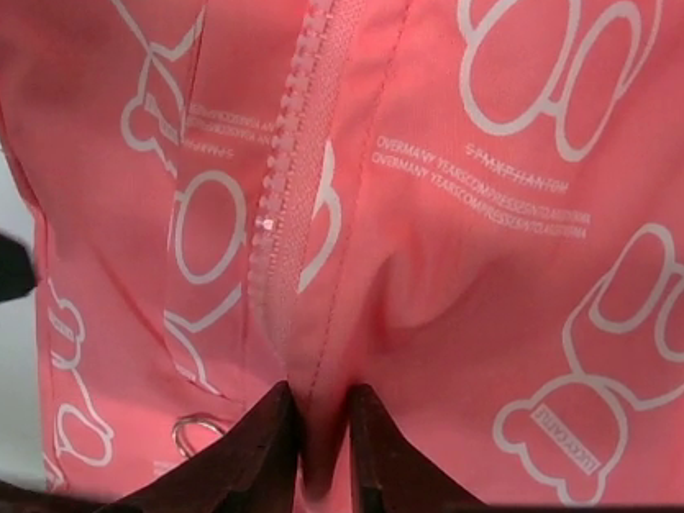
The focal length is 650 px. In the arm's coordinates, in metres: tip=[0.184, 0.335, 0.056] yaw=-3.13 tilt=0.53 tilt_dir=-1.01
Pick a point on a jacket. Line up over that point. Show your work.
Jacket: pixel (547, 172)
Where the gripper would land: (322, 397)
Offset right in the picture ≈ 0.043 m
Offset up in the picture ≈ 0.051 m
Picture right, in the arm's axes = (cos(yaw), sin(yaw)) = (cos(-3.13), sin(-3.13)) = (-1.000, -0.012)
Picture up, in the arm's axes = (-sin(yaw), cos(yaw)) = (0.012, -1.000)
Move = offset right · picture right + offset up · picture up = 0.043 · (-1.000, -0.012) + 0.051 · (0.012, -1.000) = (-0.042, -0.052) m
New position = tip + move = (0.184, 0.335) + (-0.042, -0.052) = (0.142, 0.283) m
Distance to move = √((-0.042)² + (-0.052)²) = 0.067 m
Already lined up (within 0.02 m)? 0.067 ≥ 0.02, so no
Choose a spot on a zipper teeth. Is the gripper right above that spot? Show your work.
Zipper teeth: pixel (286, 138)
Where the gripper would land: (322, 397)
Offset right in the picture ≈ -0.002 m
Offset up in the picture ≈ 0.059 m
Picture right, in the arm's axes = (cos(yaw), sin(yaw)) = (cos(-3.13), sin(-3.13)) = (-1.000, -0.012)
Picture up, in the arm's axes = (-sin(yaw), cos(yaw)) = (0.012, -1.000)
Move = offset right · picture right + offset up · picture up = -0.002 · (-1.000, -0.012) + 0.059 · (0.012, -1.000) = (0.003, -0.059) m
New position = tip + move = (0.184, 0.335) + (0.003, -0.059) = (0.187, 0.276) m
Distance to move = √(0.003² + (-0.059)²) = 0.059 m
Lined up (within 0.02 m)? 0.059 ≥ 0.02, so no
